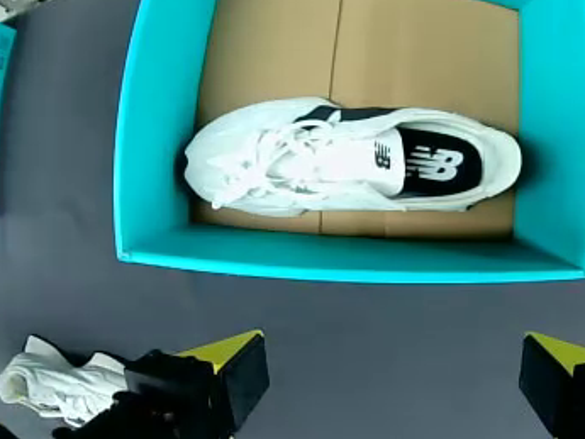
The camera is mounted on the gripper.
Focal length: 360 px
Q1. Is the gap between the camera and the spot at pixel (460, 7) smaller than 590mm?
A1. Yes.

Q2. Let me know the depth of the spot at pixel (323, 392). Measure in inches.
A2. 15.5in.

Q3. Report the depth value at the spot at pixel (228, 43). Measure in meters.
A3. 0.354m.

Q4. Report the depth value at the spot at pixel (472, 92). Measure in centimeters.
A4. 32.4cm.

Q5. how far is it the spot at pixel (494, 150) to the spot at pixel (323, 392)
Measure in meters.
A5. 0.329m.

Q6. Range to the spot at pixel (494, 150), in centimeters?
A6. 24.6cm.

